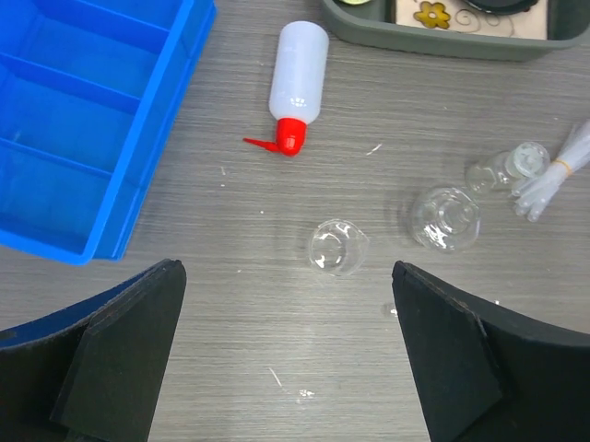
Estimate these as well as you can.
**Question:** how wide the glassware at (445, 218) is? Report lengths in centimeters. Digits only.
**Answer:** 7.1

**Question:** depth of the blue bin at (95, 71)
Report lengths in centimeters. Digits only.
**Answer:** 43.2

